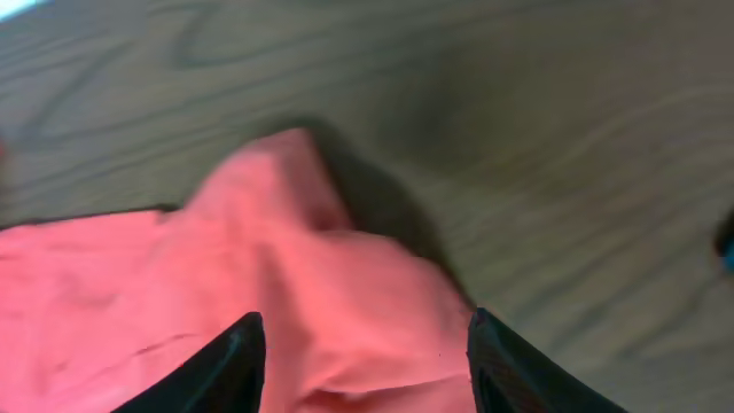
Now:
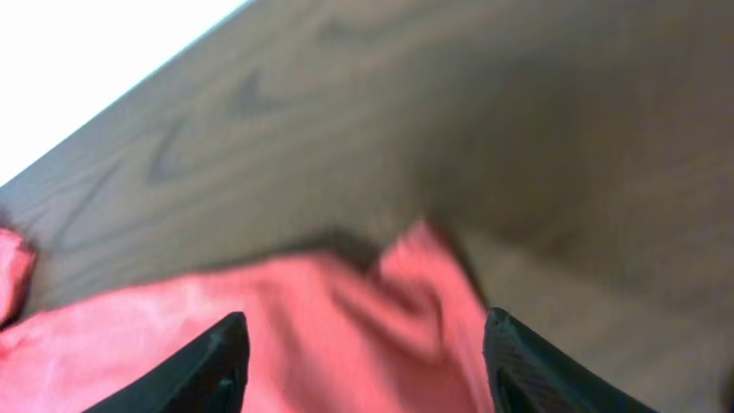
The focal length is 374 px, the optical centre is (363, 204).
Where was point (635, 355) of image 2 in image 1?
[662, 216]
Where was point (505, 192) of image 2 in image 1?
[571, 96]
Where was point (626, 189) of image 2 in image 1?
[665, 98]
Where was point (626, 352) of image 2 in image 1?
[656, 215]
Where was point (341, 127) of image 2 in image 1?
[417, 29]
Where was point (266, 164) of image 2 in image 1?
[332, 58]
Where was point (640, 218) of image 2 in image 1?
[673, 120]
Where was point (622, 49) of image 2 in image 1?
out of view
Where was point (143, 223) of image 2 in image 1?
[169, 112]
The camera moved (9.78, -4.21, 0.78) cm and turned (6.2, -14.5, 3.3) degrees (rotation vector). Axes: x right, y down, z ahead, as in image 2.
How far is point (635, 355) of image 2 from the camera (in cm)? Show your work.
In image 1: (662, 216)
Lens distortion: small
Corrected for the turn = (662, 216) rotated by (-6.2, 14.5, -3.3) degrees = (867, 241)
Disparity in x = 867 - 635 = 232 px
Pixels from centre = 867 - 363 = 504 px
Depth = (focal length * move right - pixels from centre * move ahead) / disparity = (374 * 9.78 - 504 * 0.78) / 232 = (3657.72 - 393.12) / 232 = 3264.6 / 232 = 14.1 cm
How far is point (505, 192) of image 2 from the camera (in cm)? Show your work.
In image 1: (571, 96)
Lens distortion: small
Corrected for the turn = (571, 96) rotated by (-6.2, 14.5, -3.3) degrees = (702, 105)
Disparity in x = 702 - 505 = 197 px
Pixels from centre = 702 - 363 = 339 px
Depth = (focal length * move right - pixels from centre * move ahead) / disparity = (374 * 9.78 - 339 * 0.78) / 197 = (3657.72 - 264.42) / 197 = 3393.3 / 197 = 17.2 cm
